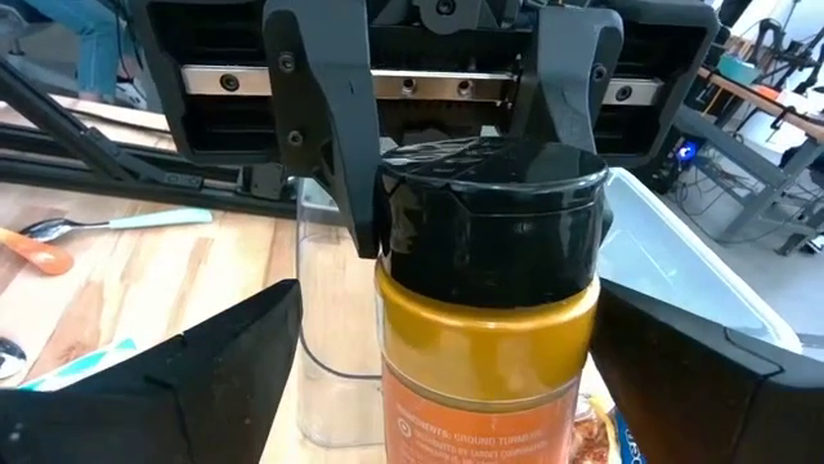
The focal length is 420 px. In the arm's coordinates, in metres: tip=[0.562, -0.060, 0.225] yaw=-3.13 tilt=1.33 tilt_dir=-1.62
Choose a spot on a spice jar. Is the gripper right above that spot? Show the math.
Spice jar: pixel (489, 297)
Where the gripper would land: (450, 299)
Gap right in the picture ≈ -0.003 m
Gap up in the picture ≈ -0.026 m
Picture right, in the arm's axes = (cos(yaw), sin(yaw)) = (cos(-3.13), sin(-3.13)) = (-1.000, -0.012)
Picture up, in the arm's axes = (-sin(yaw), cos(yaw)) = (0.012, -1.000)
Move = gap right × picture right + gap up × picture up = -0.003 × (-1.000, -0.012) + (-0.026) × (0.012, -1.000) = (0.003, 0.026) m
Goal = tip + move = (0.562, -0.060) + (0.003, 0.026) = (0.565, -0.034) m
Distance to move = √(0.003² + 0.026²) = 0.026 m
Lined up (within 0.02 m)? 0.026 ≥ 0.02, so no
